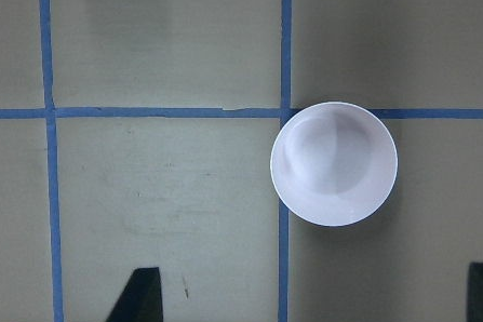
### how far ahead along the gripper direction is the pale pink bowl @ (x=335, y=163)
Close to 35 centimeters.

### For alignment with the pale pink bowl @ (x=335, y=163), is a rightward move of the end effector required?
Yes

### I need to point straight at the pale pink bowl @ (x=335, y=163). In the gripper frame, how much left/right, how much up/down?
The gripper should go 5 centimeters to the right and 5 centimeters down.

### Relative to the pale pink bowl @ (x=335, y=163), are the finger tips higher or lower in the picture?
In the picture, the finger tips appear lower than the pale pink bowl @ (x=335, y=163).

